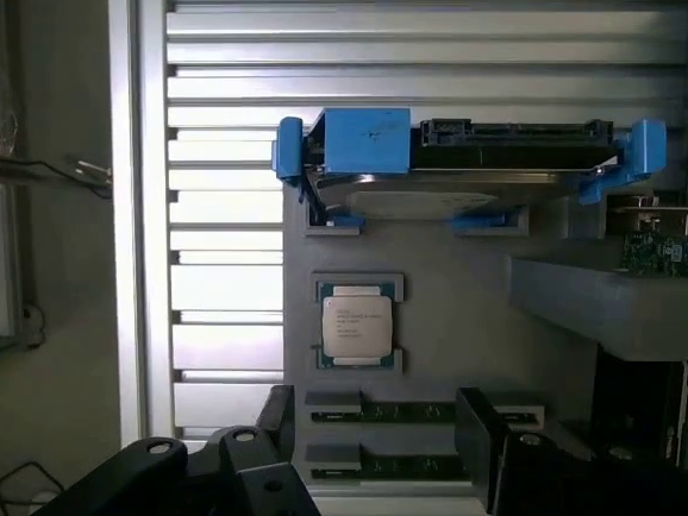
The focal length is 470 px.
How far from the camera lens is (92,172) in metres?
1.093

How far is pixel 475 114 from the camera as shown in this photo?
0.299 metres

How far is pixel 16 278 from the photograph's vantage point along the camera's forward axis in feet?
3.437

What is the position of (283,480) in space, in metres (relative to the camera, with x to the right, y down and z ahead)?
(-0.010, 0.039, 0.080)

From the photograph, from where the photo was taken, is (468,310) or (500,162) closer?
(500,162)

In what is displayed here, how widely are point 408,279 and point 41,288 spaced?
1148 mm

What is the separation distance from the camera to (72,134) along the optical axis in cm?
109.3

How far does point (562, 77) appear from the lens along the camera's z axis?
0.973ft

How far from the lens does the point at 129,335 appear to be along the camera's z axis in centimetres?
30.5

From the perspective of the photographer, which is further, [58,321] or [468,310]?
[58,321]

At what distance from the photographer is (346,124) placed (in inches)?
5.59

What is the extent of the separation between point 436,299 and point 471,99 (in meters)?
0.129

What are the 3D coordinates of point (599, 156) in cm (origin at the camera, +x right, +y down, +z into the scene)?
(8.0, -3.2, 14.7)

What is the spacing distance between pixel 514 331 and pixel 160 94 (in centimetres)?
27.3

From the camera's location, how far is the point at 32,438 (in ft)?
3.794

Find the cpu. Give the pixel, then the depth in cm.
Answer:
[356,325], 28.5 cm

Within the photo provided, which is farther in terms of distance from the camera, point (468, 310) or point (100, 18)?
point (100, 18)

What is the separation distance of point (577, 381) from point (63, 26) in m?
1.285
